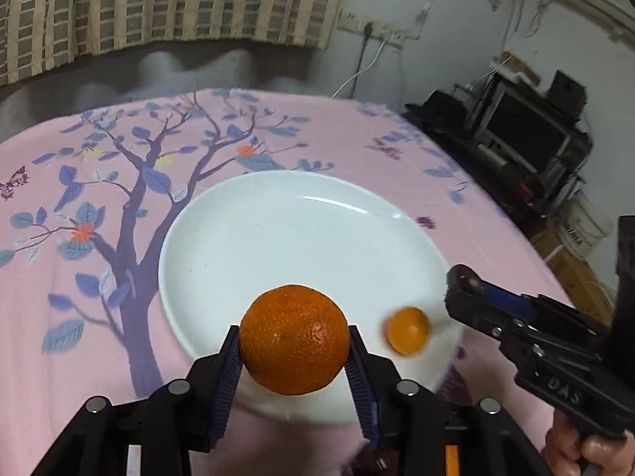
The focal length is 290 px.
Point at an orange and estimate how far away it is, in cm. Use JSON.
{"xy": [295, 340], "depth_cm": 9.8}
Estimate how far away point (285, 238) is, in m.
0.268
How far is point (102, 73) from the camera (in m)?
0.599
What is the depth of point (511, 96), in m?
0.922
